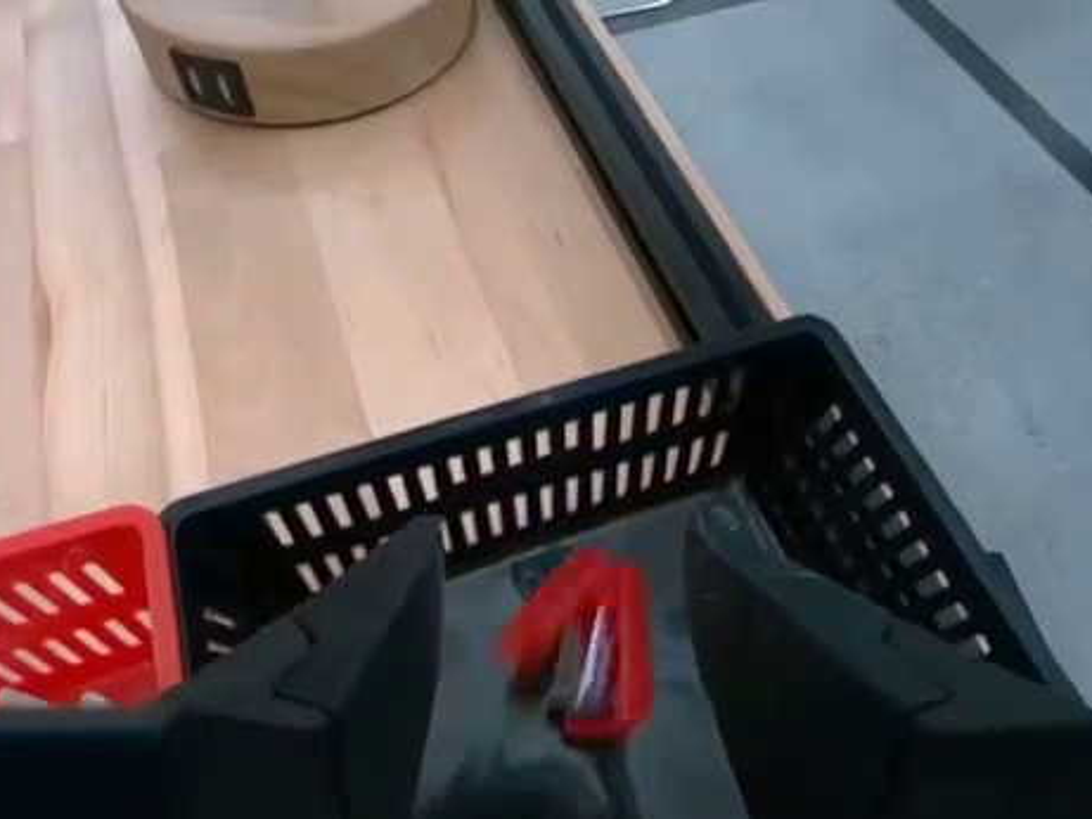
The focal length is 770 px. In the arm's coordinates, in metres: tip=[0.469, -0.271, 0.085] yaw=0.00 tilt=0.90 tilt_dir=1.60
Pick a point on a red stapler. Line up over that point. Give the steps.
Red stapler: at (579, 645)
Spot straight below the gripper: (554, 691)
Gap right in the picture ~ 0.007 m
Gap up in the picture ~ 0.011 m
Picture right, in the arm's axes = (cos(yaw), sin(yaw)) = (cos(0.00), sin(0.00)) = (1.000, 0.000)
Picture up, in the arm's axes = (-sin(yaw), cos(yaw)) = (0.000, 1.000)
Move = gap right * picture right + gap up * picture up = 0.007 * (1.000, 0.000) + 0.011 * (0.000, 1.000) = (0.007, 0.011) m
Goal = tip + move = (0.469, -0.271) + (0.007, 0.011) = (0.476, -0.260) m
Distance to move = sqrt(0.007**2 + 0.011**2) = 0.013 m
Lined up already (within 0.02 m)? 0.013 < 0.02, so yes
